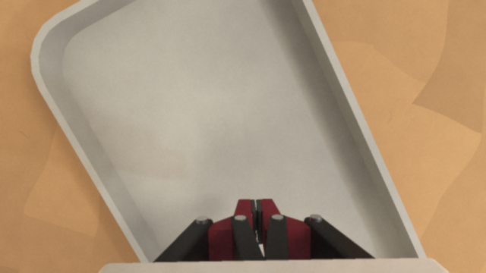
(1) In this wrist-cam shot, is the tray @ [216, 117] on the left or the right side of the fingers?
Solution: left
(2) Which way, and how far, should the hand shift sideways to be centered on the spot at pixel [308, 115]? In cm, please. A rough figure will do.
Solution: right 3
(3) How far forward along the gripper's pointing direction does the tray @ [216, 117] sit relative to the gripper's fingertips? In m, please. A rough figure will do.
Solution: 0.04
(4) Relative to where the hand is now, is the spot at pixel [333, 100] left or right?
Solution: right
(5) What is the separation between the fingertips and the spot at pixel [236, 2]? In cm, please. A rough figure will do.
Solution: 12
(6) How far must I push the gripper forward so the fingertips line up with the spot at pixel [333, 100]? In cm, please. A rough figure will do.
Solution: 4
